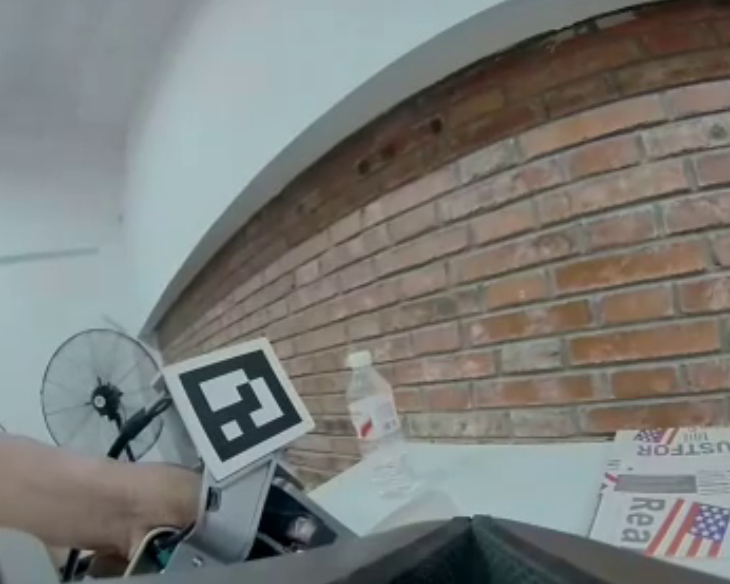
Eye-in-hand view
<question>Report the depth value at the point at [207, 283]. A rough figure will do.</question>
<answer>Approx. 1.46 metres.</answer>
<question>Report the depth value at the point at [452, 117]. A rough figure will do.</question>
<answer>Approx. 0.58 metres.</answer>
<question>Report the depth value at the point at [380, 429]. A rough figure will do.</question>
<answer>Approx. 0.43 metres.</answer>
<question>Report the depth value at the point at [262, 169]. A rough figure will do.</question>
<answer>Approx. 0.78 metres.</answer>
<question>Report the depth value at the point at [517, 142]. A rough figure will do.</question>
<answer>Approx. 0.49 metres.</answer>
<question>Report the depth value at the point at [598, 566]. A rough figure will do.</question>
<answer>Approx. 0.05 metres.</answer>
